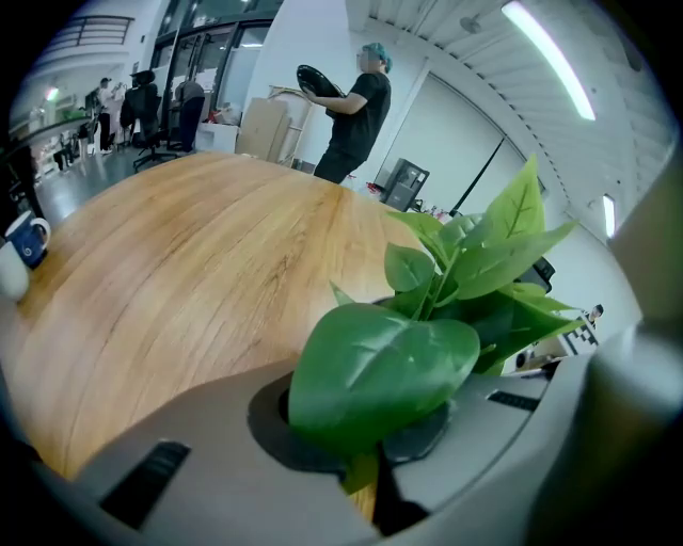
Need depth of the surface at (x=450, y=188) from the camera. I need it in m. The depth is 2.483 m.
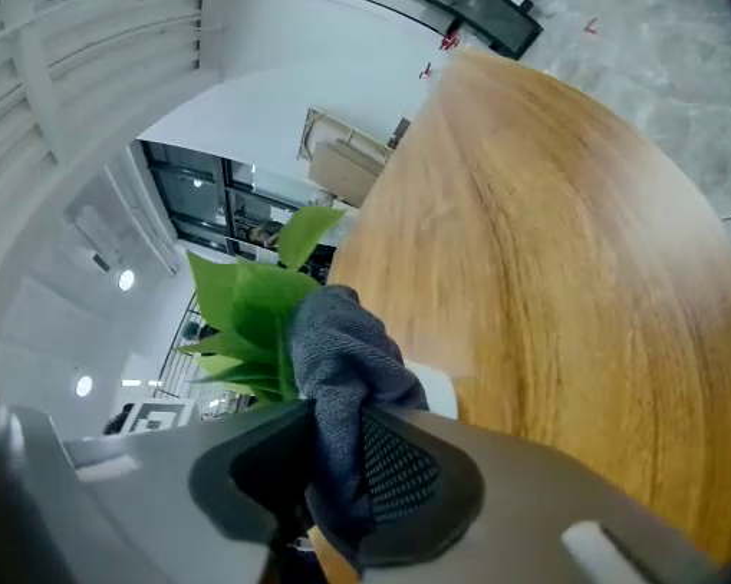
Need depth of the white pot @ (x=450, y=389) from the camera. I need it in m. The depth is 0.175 m.
